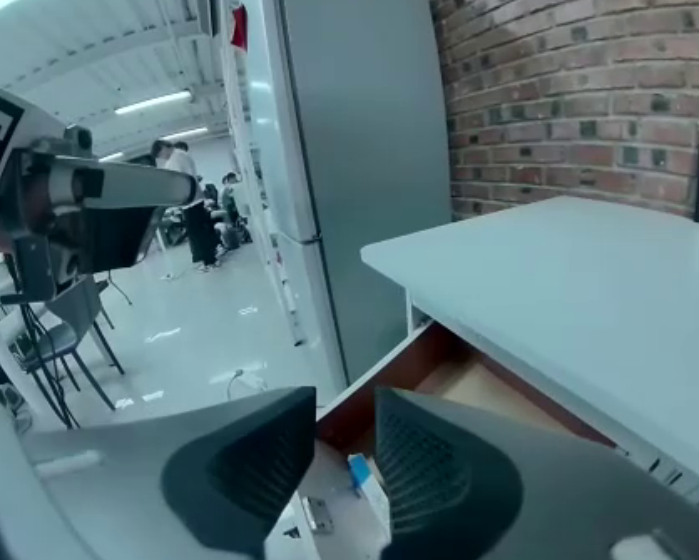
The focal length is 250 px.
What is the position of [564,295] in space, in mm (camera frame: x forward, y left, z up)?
(165, -170, -14)

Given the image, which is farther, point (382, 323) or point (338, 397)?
point (382, 323)

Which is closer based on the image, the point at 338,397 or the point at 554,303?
the point at 554,303

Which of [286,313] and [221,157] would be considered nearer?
[286,313]

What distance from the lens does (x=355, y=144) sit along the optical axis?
1.996 feet

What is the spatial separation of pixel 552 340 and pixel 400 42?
839mm

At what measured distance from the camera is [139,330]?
1672 mm

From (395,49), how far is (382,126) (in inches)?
9.71

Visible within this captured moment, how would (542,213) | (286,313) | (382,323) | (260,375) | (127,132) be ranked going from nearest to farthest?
(542,213)
(382,323)
(260,375)
(286,313)
(127,132)

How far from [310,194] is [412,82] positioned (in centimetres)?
46.3

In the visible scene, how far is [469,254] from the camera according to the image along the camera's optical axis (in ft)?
0.876

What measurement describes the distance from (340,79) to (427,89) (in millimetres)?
294

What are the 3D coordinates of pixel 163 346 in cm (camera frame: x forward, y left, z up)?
(144.4, 124.8, -46.4)

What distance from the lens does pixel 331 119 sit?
0.561 m

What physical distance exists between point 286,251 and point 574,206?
2.729 feet

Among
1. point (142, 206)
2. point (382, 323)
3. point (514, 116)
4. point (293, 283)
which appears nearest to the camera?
point (142, 206)

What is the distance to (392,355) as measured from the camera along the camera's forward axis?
34.8cm

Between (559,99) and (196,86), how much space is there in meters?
4.636

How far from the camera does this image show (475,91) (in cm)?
62.0

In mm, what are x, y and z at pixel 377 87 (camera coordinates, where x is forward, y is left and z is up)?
(575, -77, 521)

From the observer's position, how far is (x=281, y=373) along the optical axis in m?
1.159

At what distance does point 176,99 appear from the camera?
2817mm

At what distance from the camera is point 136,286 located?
2543 millimetres
